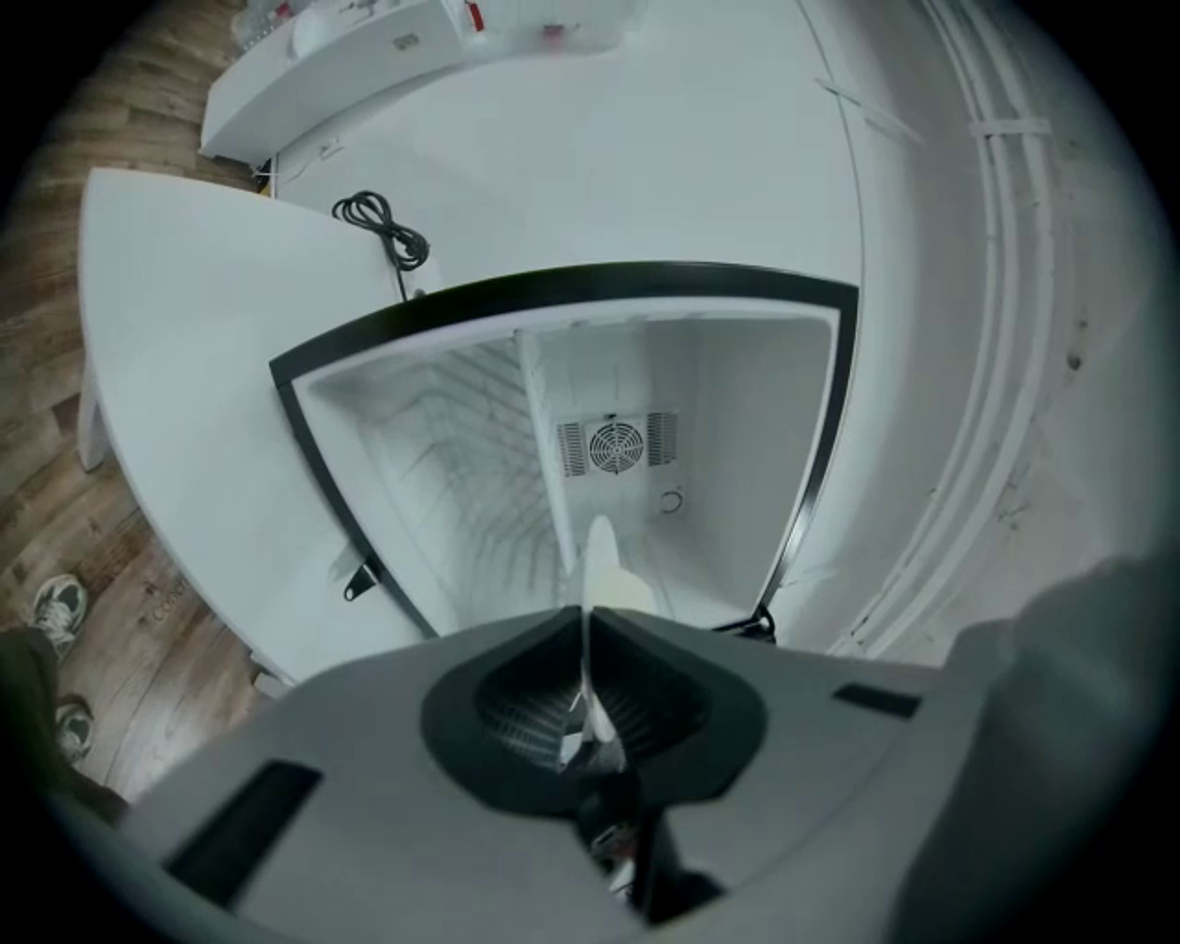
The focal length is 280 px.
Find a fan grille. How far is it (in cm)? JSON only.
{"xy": [616, 447], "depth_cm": 40.5}
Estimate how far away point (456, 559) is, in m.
0.361
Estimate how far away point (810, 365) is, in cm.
18.2
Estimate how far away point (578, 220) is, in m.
0.531
